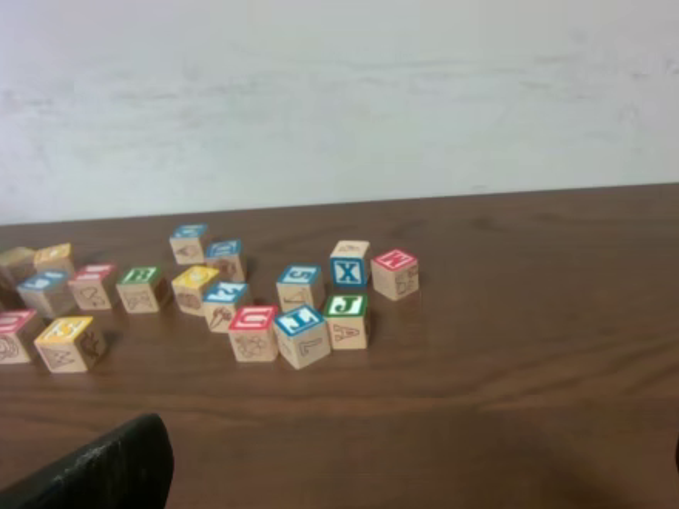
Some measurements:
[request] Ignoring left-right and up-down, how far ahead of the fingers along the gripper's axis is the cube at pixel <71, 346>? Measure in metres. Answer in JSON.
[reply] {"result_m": 0.23}
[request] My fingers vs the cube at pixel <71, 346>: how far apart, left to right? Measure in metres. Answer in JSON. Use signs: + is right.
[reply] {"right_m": -0.25}
